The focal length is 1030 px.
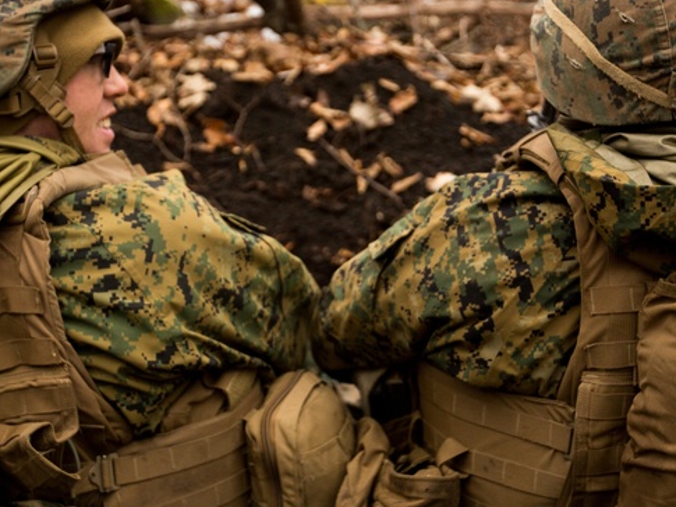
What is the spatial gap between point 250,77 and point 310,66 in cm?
33

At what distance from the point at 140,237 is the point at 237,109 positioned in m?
2.47

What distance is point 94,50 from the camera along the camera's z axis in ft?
9.00

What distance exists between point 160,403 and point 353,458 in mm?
586

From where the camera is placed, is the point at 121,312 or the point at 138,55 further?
the point at 138,55

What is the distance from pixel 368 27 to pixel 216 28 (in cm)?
95

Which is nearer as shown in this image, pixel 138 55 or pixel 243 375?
pixel 243 375

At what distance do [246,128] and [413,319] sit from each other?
96.5 inches

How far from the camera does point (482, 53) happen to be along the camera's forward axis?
598cm

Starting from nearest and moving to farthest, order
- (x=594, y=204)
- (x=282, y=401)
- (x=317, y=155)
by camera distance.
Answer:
(x=594, y=204)
(x=282, y=401)
(x=317, y=155)

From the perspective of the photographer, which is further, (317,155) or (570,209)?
(317,155)

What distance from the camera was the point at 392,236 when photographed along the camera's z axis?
8.96ft

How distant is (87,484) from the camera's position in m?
2.65

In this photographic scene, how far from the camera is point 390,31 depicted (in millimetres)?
6189

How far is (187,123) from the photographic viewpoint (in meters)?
4.93

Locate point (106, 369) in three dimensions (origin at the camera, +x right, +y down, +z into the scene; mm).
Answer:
(-575, 287, 2573)

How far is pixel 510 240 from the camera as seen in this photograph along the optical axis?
2.51 m

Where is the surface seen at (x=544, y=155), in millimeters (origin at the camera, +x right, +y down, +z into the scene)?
(500, -239, 2475)

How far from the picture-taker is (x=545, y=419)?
8.35 feet

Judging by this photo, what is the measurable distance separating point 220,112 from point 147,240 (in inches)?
96.5

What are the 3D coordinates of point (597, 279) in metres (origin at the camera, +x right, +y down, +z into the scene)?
(0.61, 0.06, 2.41)

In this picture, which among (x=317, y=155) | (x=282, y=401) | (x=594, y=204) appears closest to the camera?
(x=594, y=204)

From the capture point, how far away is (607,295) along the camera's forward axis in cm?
240
